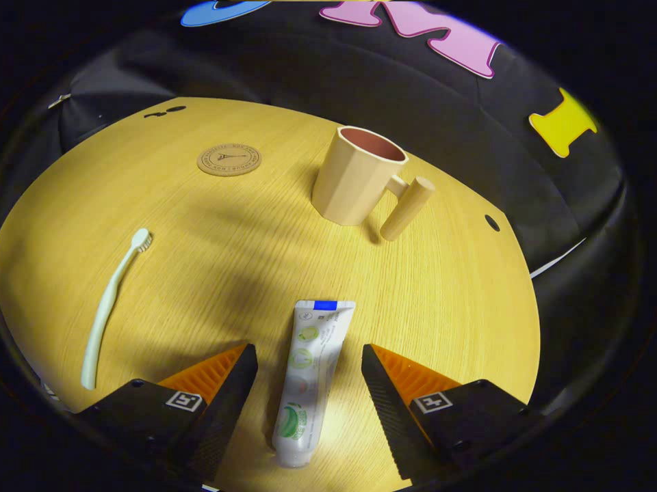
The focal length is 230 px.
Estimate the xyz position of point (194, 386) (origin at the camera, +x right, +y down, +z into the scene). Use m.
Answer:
(-0.065, 0.080, 0.072)

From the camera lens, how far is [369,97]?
368 millimetres

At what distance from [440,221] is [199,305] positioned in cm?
35.7

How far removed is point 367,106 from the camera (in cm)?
39.5

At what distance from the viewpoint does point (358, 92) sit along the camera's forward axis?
362mm

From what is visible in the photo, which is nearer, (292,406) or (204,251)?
(292,406)

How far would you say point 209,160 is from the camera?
0.25 m

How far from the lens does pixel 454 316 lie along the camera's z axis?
0.22 m

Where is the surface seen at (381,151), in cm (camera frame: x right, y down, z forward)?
(6.3, -12.5, 22.9)

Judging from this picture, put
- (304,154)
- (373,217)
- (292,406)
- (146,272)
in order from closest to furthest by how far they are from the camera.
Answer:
(292,406), (146,272), (373,217), (304,154)

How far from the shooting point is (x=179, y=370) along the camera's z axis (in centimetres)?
10.9

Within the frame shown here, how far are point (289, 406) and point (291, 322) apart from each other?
0.256 ft

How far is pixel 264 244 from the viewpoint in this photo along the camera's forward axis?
201 millimetres

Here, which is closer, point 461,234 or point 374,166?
point 374,166

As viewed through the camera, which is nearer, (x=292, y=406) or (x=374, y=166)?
(x=292, y=406)

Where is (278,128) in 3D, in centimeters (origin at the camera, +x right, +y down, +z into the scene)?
(-9.3, -26.3, 36.4)

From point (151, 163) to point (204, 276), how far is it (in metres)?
0.23

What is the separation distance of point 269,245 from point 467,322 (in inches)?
10.10

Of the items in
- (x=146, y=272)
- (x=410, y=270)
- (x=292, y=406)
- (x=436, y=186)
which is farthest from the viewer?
(x=436, y=186)

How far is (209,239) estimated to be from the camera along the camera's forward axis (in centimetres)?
18.5

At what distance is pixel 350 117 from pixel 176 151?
38.7 cm

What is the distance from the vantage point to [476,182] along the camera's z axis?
0.48 metres

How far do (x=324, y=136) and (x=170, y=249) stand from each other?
0.36m
